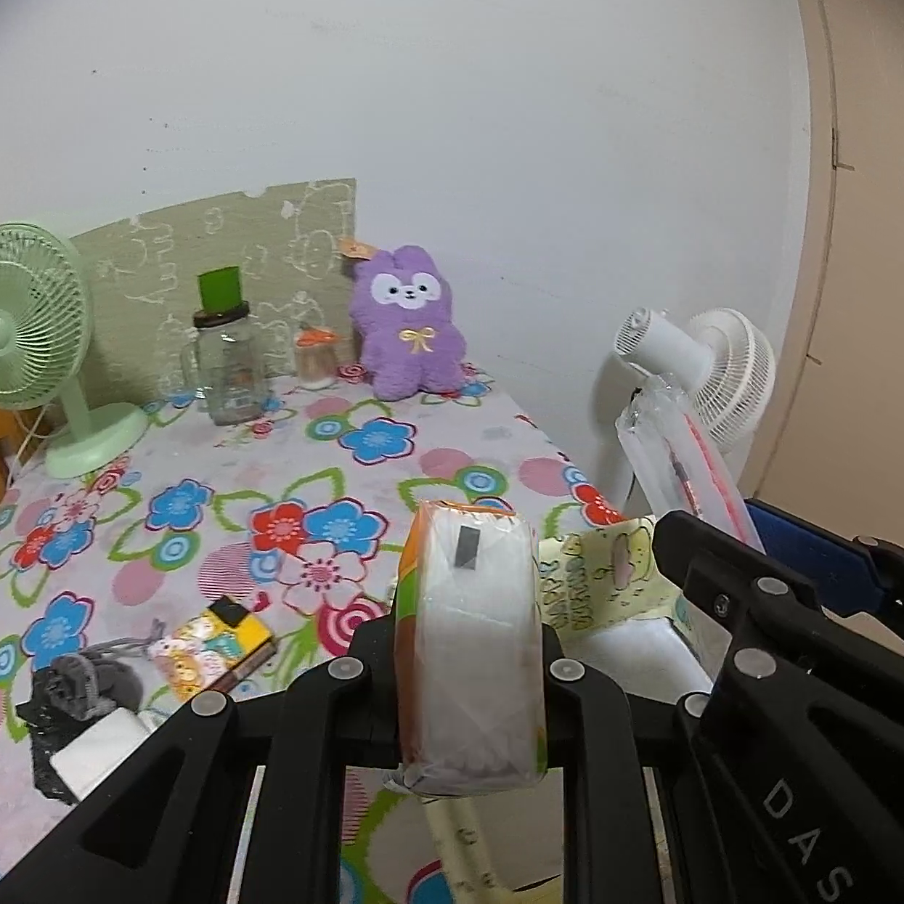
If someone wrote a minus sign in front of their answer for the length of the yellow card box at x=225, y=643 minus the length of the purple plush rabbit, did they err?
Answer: No.
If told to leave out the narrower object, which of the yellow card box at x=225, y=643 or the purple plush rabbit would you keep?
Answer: The purple plush rabbit.
